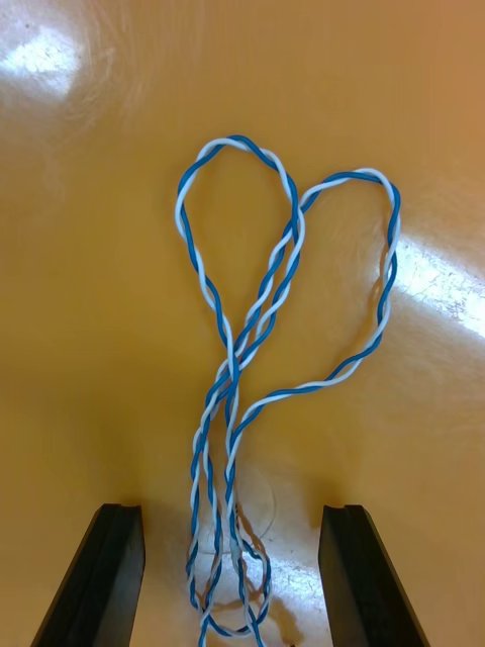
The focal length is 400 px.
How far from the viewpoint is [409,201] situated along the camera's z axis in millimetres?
85

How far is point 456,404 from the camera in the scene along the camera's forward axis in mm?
99

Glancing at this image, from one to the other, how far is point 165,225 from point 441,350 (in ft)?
0.230

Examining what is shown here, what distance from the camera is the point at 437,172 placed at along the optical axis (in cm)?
8.4

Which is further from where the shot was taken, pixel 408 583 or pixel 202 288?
pixel 408 583

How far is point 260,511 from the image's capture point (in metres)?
0.106

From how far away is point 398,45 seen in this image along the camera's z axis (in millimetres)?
77

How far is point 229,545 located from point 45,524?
0.164 ft

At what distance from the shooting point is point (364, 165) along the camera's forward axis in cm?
8.3

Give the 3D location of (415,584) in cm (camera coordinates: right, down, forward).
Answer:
(5.3, 7.6, 11.5)

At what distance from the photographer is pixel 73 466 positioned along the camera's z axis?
102 mm

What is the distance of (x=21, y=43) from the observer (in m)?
0.076

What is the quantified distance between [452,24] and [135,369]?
0.316 ft

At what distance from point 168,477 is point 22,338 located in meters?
0.050

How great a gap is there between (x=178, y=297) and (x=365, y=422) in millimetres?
55

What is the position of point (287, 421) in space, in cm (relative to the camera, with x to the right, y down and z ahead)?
(1.3, 2.4, 9.9)

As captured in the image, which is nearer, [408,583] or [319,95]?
[319,95]

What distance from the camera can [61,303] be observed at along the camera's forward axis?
0.090 m

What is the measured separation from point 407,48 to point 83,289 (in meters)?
0.083

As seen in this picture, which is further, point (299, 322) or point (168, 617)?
point (168, 617)

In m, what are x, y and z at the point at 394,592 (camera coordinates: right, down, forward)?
(0.030, 0.051, 0.074)
